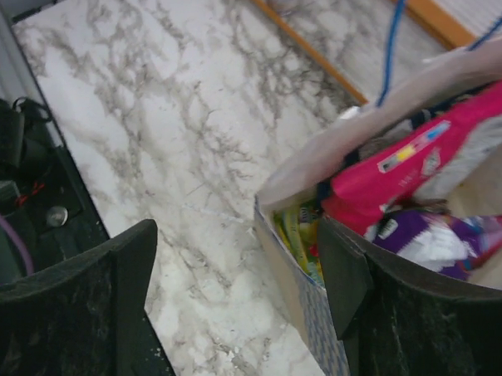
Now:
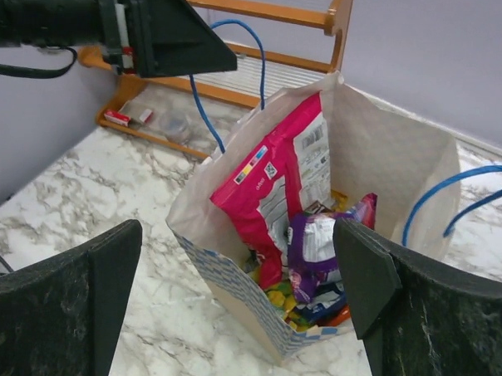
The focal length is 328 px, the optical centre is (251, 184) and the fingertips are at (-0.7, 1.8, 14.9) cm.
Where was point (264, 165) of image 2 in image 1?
[428, 151]
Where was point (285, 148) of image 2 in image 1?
[468, 132]
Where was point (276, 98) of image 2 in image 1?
out of view
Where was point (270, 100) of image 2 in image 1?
[492, 38]
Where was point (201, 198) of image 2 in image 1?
[312, 160]
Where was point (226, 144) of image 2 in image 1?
[389, 94]
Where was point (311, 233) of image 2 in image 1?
[419, 243]
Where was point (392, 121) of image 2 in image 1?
out of view
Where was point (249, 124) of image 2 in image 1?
[437, 69]
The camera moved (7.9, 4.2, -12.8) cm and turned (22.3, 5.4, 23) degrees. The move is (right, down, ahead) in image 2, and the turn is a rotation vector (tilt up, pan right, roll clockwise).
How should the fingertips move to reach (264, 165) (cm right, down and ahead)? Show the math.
Match in image 1: (428, 151)
Lens distortion: small
Corrected for the turn = (428, 151) rotated by (-22.3, -5.4, -23) degrees = (389, 217)
Shift in x = 389 − 264 = 125 px
Pixels from centre = 389 − 251 = 138 px
Depth = (focal length × move right − pixels from centre × move ahead) / shift = (328 × 7.9 − 138 × (-12.8)) / 125 = (2591.2 − (-1766.4)) / 125 = 4357.6 / 125 = 34.9 cm
Right of the camera = (x − centre x) × depth / focal length = (264 − 251) × 34.9 / 328 = 1.4 cm
Down from the camera = (y − centre y) × depth / focal length = (165 − 184) × 34.9 / 328 = -2.0 cm
From the fingertips = (right, down, depth) − fingertips = (1.4, -2.0, 34.9) − (-0.7, 1.8, 14.9) = (2.1, -3.8, 20.0) cm
Between the fingers? no
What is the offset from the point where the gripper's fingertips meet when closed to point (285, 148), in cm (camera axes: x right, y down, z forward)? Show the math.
Match in image 1: (468, 132)
Lens distortion: small
Corrected for the turn = (468, 132) rotated by (-22.3, -5.4, -23) degrees = (411, 188)
Shift in x = 411 − 285 = 126 px
Pixels from centre = 411 − 251 = 160 px
Depth = (focal length × move right − pixels from centre × move ahead) / shift = (328 × 7.9 − 160 × (-12.8)) / 126 = (2591.2 − (-2048)) / 126 = 4639.2 / 126 = 36.8 cm
Right of the camera = (x − centre x) × depth / focal length = (285 − 251) × 36.8 / 328 = 3.8 cm
Down from the camera = (y − centre y) × depth / focal length = (148 − 184) × 36.8 / 328 = -4.0 cm
From the fingertips = (right, down, depth) − fingertips = (3.8, -4.0, 36.8) − (-0.7, 1.8, 14.9) = (4.5, -5.8, 21.9) cm
Between the fingers? no
